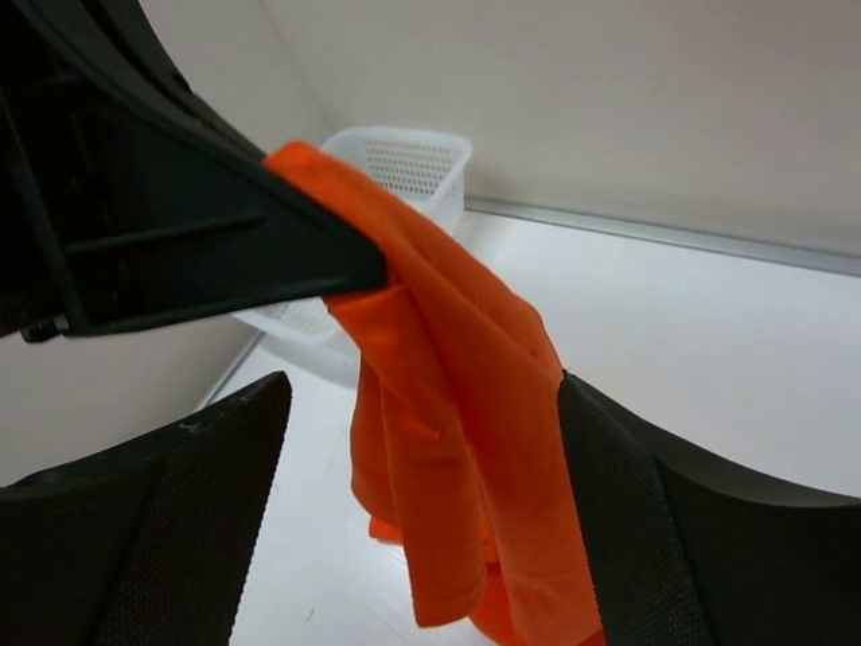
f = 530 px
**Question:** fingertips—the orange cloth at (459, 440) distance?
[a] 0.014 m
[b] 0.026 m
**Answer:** b

